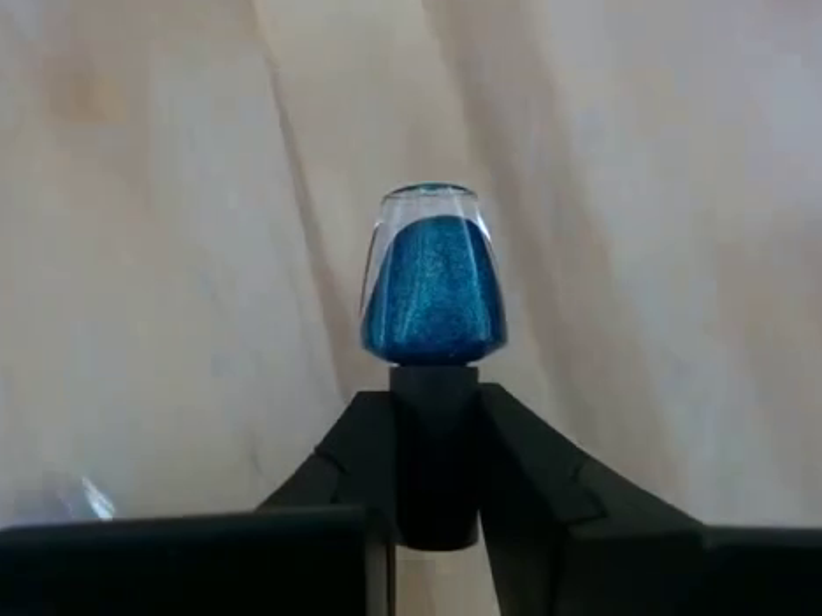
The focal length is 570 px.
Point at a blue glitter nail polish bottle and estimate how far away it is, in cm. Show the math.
Position in the image: (432, 306)
Edge pixels: (367, 273), (494, 273)
Size in the image = 494 - 367 = 127 px
Real size ~ 2.1 cm
Depth = focal length * real size / size in the image = 570 * 2.1 / 127 = 9.4 cm
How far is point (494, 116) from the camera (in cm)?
14.6
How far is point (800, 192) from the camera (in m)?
0.14
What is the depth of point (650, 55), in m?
0.15
